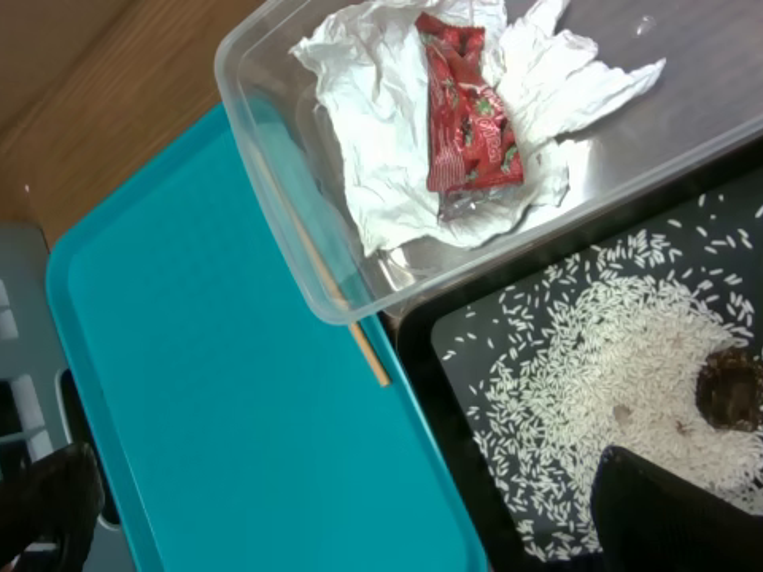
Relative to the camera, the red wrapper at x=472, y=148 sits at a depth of 11 inches.
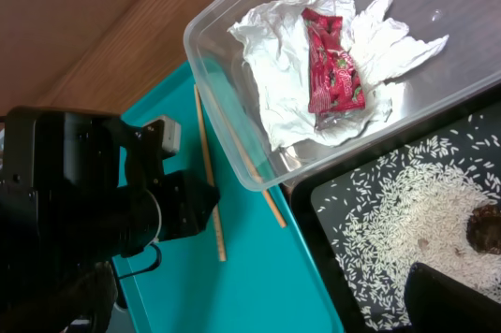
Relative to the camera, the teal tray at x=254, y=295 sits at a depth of 15 inches.
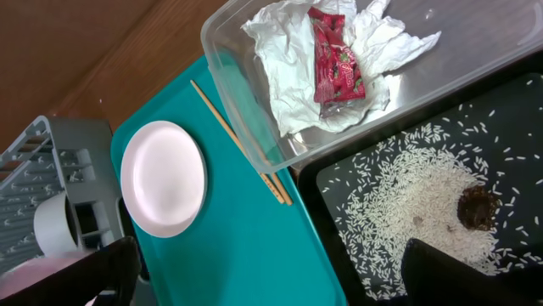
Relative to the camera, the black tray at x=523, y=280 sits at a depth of 10 inches.
